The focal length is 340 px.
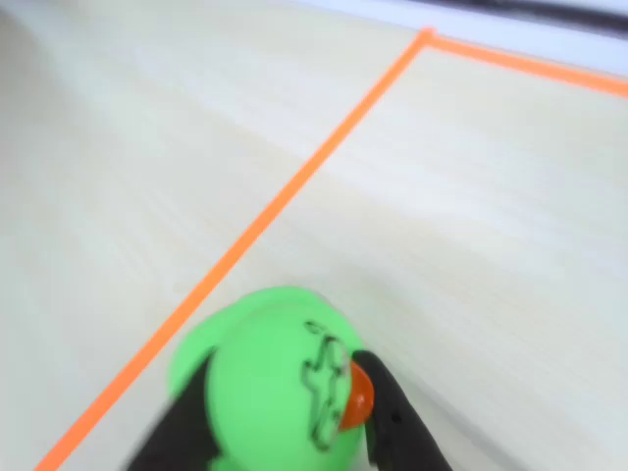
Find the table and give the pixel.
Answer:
(471, 215)

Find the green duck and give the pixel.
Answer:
[280, 383]

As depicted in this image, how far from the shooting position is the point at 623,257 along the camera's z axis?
13.5 centimetres
